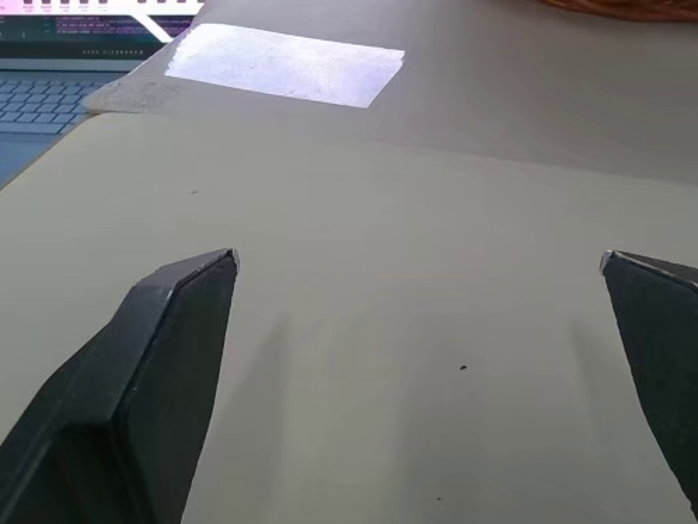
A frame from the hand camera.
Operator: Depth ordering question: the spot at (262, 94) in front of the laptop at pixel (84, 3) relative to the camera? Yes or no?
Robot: yes
